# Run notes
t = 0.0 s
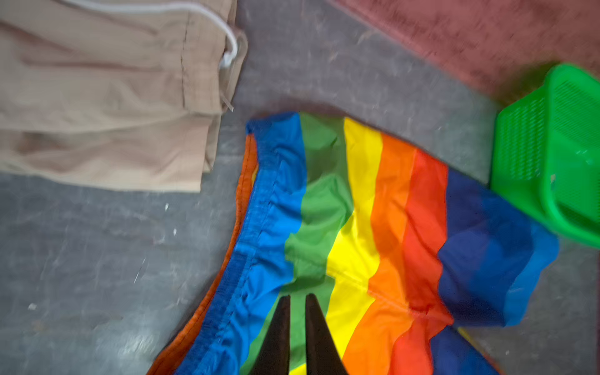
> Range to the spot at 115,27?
About 22.0 cm.
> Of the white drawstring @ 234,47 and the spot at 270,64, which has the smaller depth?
The white drawstring @ 234,47.
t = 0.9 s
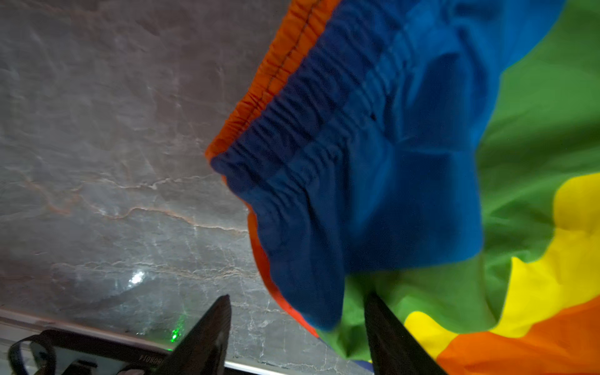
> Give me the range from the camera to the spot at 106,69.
About 9.9 cm.
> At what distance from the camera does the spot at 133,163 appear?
About 11.7 cm.
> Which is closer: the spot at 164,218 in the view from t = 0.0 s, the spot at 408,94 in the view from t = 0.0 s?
The spot at 164,218 in the view from t = 0.0 s.
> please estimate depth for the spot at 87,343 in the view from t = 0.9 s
About 17.3 cm.
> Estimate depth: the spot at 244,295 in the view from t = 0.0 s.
About 23.5 cm.
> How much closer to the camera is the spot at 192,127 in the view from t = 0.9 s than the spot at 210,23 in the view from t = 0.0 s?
12.9 cm.
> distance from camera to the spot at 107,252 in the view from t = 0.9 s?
About 14.2 cm.
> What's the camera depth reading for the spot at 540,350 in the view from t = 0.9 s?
About 12.9 cm.
